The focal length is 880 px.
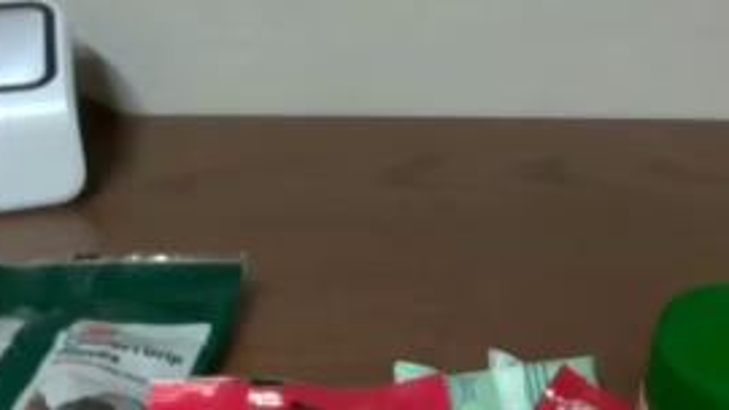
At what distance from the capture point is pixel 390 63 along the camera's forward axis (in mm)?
600

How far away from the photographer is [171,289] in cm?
40.4

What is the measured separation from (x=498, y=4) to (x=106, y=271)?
307 mm

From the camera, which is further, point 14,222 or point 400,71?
point 400,71

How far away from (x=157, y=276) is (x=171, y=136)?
0.669 feet

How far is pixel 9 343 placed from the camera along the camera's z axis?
0.377 m

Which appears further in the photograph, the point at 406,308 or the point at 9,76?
the point at 9,76

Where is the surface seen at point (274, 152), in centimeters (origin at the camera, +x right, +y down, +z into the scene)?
(-5.6, -3.3, 57.3)

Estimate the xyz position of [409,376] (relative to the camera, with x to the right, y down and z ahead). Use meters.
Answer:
(0.019, 0.071, 0.360)

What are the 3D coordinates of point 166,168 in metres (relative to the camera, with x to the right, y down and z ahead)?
(-0.121, -0.022, 0.557)

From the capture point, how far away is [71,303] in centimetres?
40.1

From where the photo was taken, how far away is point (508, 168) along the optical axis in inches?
21.49

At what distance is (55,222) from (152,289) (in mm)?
122

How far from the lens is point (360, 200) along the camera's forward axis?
0.511 metres

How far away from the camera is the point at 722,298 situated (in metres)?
0.269

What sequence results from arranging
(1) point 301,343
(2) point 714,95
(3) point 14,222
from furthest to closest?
(2) point 714,95, (3) point 14,222, (1) point 301,343

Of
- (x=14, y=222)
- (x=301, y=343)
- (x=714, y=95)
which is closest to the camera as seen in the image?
(x=301, y=343)

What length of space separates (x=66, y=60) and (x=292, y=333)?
224 mm

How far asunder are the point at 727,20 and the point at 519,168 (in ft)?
0.587

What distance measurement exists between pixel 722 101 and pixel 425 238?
10.57 inches

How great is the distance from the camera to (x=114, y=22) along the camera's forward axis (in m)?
0.599

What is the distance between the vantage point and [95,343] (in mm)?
371
